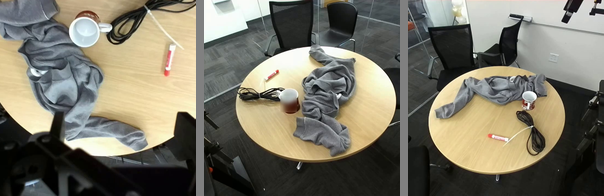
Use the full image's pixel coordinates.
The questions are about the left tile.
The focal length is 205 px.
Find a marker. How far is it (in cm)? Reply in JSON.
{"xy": [169, 60], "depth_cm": 71.4}
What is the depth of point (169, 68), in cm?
73.4
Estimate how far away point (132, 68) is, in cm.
76.8
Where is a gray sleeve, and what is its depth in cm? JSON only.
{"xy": [112, 131], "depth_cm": 89.3}
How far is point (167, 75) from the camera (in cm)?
75.3
